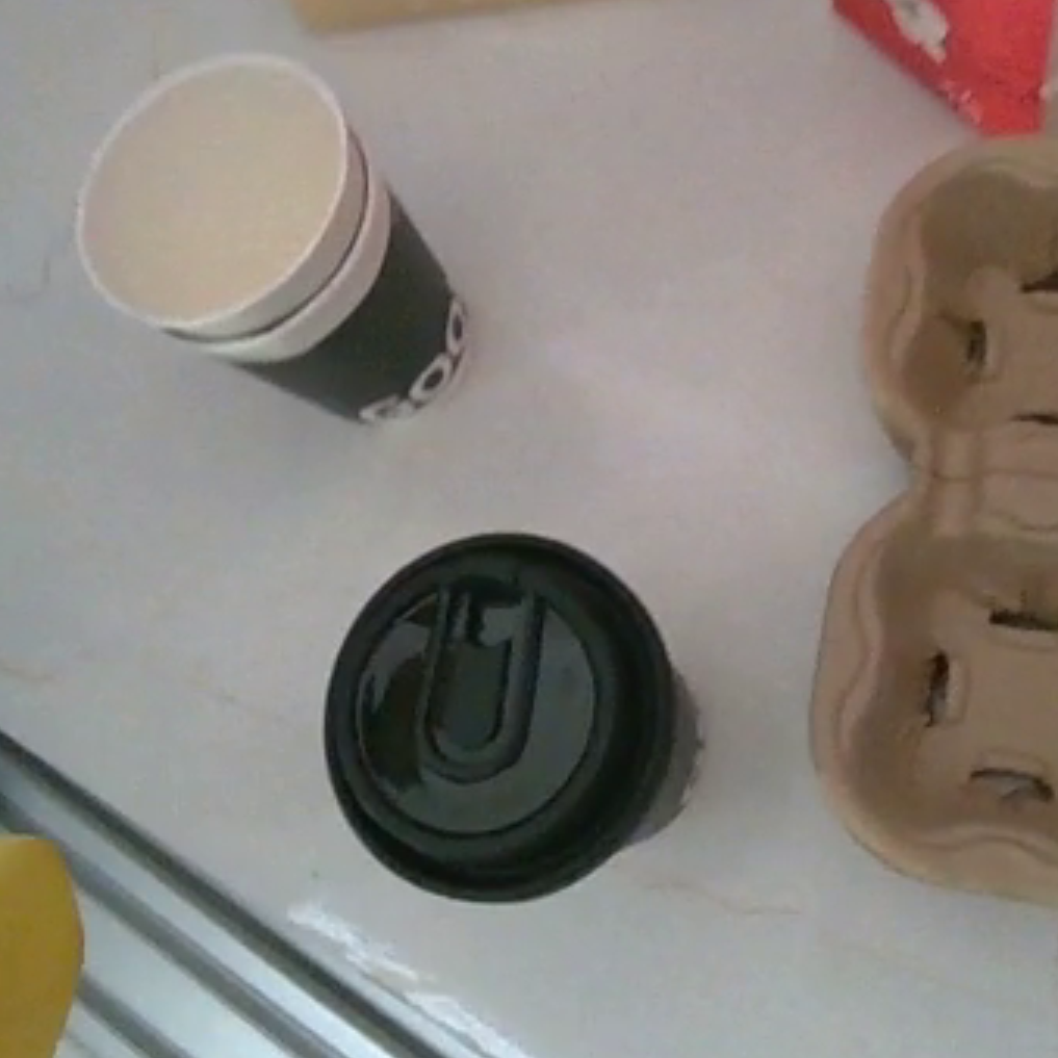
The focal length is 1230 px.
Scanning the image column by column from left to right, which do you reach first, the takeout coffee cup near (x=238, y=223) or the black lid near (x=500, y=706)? the takeout coffee cup
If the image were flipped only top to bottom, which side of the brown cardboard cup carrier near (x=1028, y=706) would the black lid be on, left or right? left
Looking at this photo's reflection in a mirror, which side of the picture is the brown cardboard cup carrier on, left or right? left
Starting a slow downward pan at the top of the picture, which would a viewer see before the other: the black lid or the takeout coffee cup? the takeout coffee cup
